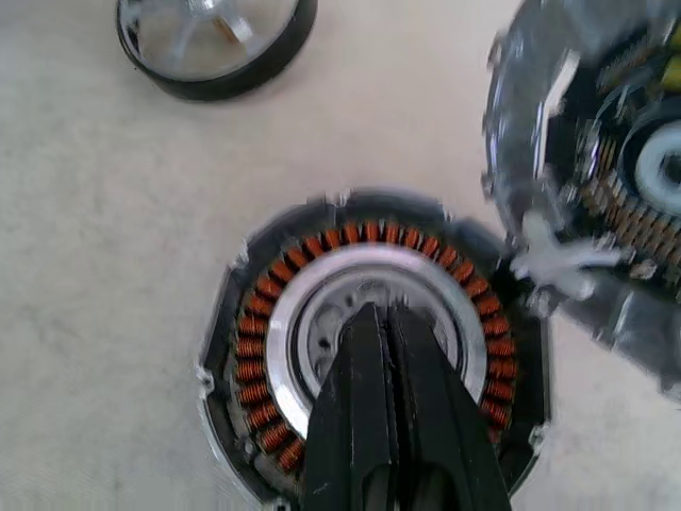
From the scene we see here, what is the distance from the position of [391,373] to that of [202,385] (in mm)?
45

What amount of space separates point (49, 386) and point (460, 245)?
117 millimetres

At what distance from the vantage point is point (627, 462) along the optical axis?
109mm

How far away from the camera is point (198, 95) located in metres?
0.151

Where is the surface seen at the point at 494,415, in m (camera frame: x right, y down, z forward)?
(0.038, 0.038, 0.100)

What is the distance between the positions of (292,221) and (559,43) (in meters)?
0.071

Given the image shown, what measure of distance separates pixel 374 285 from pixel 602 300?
5.2 centimetres

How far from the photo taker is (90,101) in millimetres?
155

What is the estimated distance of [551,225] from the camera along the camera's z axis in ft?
0.299

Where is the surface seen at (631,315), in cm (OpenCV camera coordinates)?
(5.8, 1.2, 8.2)

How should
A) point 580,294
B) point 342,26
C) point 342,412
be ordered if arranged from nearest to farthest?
point 342,412 < point 580,294 < point 342,26

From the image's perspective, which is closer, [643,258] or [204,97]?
[643,258]

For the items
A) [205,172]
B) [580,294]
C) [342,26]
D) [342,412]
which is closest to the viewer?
[342,412]

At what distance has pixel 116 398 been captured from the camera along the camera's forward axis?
0.362 feet

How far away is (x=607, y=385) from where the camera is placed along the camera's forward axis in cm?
11.7

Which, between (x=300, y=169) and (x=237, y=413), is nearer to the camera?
(x=237, y=413)

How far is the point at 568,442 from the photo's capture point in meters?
0.111

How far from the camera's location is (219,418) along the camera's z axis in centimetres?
9.4

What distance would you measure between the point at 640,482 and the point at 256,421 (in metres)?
0.098

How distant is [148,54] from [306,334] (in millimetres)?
128

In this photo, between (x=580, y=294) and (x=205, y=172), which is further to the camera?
(x=205, y=172)

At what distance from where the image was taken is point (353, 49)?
172 mm

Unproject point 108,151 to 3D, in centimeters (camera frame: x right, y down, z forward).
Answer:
(-7.9, -3.6, 14.5)
